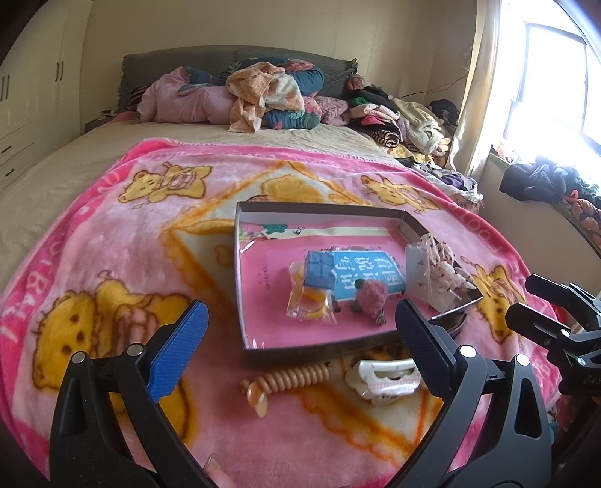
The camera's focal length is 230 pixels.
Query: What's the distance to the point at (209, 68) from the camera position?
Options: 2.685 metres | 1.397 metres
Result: 1.397 metres
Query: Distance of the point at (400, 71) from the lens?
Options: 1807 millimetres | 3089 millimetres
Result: 1807 millimetres
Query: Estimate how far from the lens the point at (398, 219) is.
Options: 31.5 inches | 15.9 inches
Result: 15.9 inches
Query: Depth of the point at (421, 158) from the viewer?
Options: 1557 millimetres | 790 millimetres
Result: 1557 millimetres
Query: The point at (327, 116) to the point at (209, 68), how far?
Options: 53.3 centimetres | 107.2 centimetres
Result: 107.2 centimetres
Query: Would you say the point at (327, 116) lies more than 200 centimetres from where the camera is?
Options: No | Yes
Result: No
